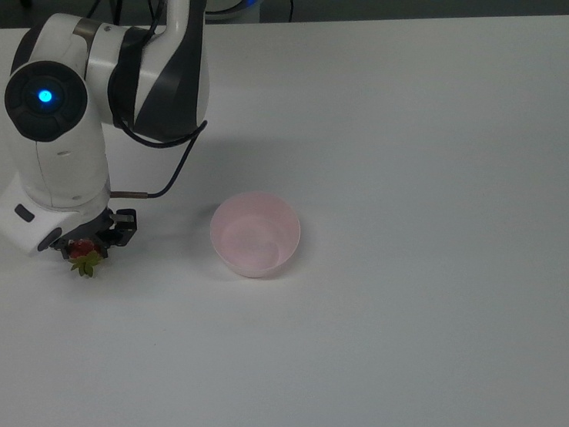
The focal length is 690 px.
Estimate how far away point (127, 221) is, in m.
0.832
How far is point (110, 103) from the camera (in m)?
0.657
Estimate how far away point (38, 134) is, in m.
0.582
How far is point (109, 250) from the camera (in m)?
0.906
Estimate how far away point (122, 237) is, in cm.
85.6
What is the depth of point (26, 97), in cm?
58.0
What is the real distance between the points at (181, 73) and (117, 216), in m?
0.239
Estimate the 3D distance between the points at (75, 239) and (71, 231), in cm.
1.9
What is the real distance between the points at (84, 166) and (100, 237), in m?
0.223
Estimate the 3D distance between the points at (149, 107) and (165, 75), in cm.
3.4
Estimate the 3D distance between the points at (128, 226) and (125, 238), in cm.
3.3
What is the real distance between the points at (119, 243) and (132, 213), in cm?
5.4
